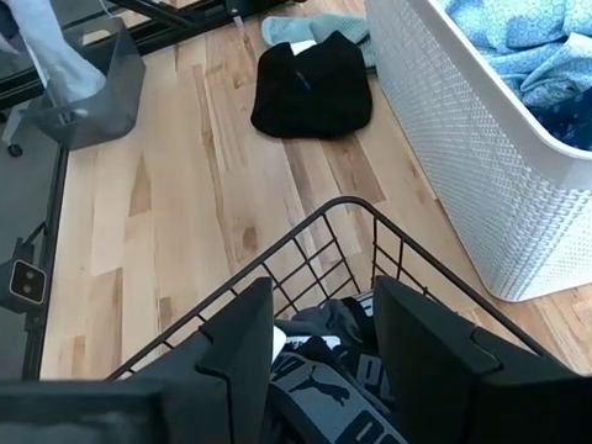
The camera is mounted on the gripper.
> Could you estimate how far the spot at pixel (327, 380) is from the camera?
approx. 8.9 in
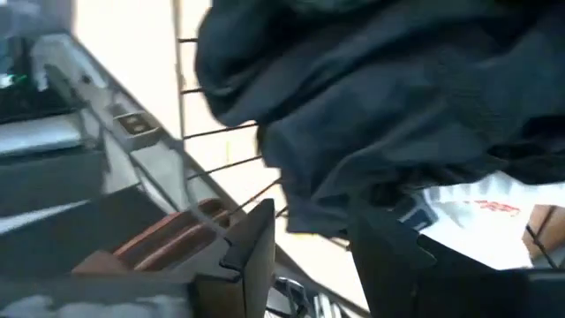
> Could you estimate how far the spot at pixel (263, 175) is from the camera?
approx. 12.6 in
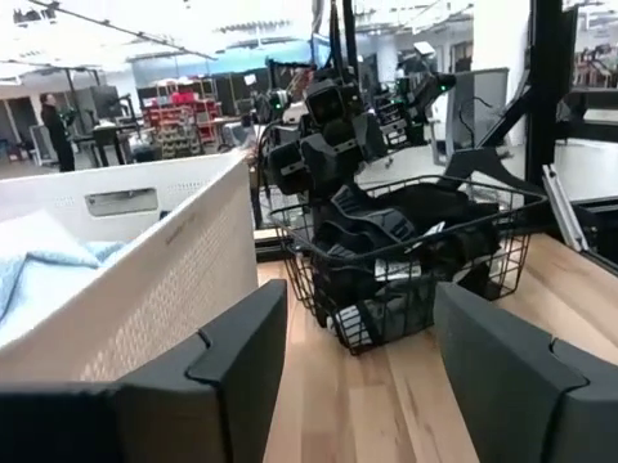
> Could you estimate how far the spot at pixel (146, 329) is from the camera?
approx. 7.5 in
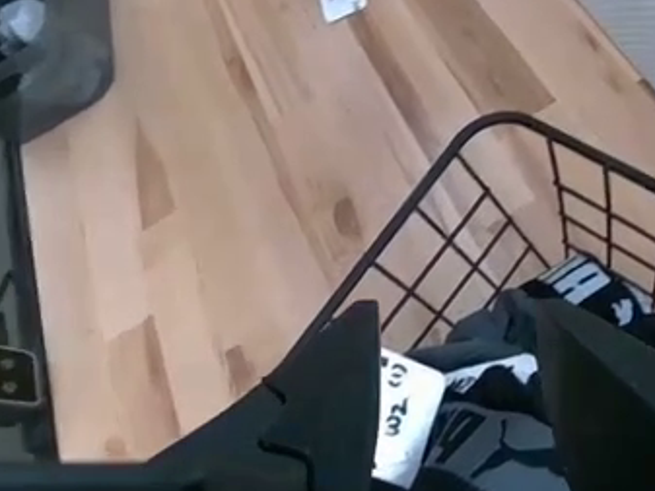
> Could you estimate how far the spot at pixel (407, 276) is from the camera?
approx. 14.8 in
